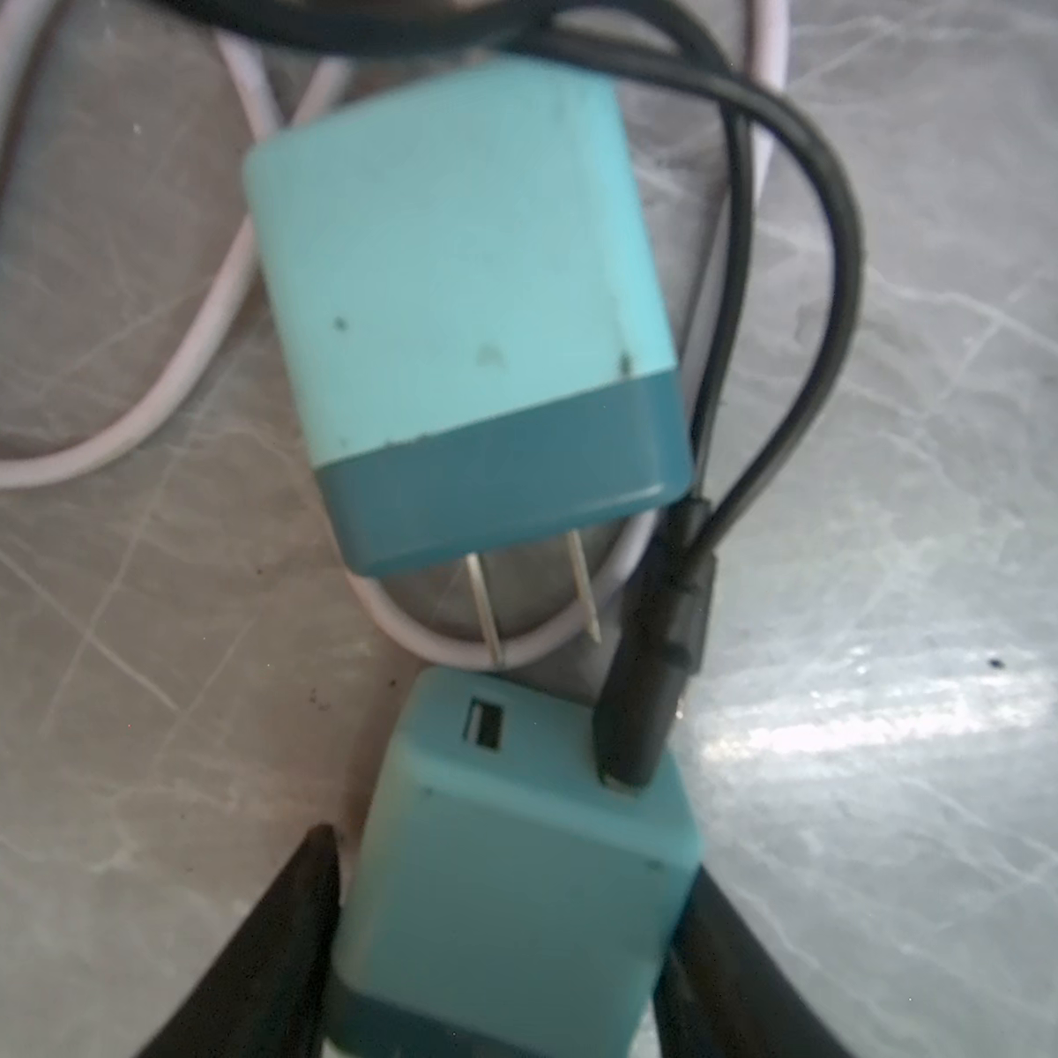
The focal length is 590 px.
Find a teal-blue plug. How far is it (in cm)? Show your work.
Location: (517, 908)
Endpoints: (361, 847), (670, 937)
Apparent size = √((670 - 361)² + (937 - 847)²) = 322 px
Actual size ≈ 3.9 cm
Distance from the camera = focal length · actual size / apparent size = 590 · 3.9 / 322 = 7.1 cm
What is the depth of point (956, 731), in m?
0.09
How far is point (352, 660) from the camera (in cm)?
9.6
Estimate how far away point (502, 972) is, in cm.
7.2
